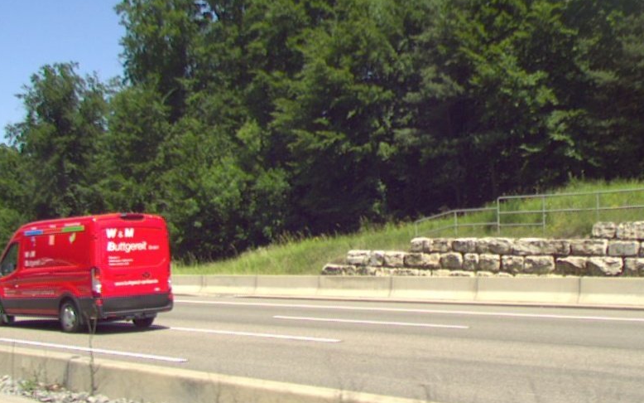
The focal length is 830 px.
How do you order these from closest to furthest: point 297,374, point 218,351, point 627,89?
1. point 297,374
2. point 218,351
3. point 627,89

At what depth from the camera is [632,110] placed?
37.5 metres

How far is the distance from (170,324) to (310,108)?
2991cm

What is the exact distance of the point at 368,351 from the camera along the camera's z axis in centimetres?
1351

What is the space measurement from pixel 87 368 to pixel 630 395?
7.28 metres

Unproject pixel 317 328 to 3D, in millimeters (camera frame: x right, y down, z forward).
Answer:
(-102, 2721, 18037)

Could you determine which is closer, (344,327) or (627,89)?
(344,327)

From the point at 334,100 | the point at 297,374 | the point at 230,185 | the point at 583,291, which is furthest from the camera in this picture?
the point at 230,185

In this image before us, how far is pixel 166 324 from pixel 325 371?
514 cm

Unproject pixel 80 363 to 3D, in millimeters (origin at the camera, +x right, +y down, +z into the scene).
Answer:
(-3674, 2393, 12537)

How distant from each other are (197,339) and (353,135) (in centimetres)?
2788

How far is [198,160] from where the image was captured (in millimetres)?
55702

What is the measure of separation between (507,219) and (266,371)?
909 inches

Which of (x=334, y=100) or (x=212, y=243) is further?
(x=334, y=100)

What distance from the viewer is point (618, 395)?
901 cm

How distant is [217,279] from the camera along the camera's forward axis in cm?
1543

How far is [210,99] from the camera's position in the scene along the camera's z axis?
239ft

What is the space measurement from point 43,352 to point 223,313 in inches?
128

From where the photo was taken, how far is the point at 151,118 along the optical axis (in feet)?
207

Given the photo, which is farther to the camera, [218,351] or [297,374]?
[218,351]

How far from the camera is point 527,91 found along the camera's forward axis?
37532 mm

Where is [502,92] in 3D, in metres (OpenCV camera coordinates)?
(7.61, -4.44, 35.06)

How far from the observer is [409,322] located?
1961cm
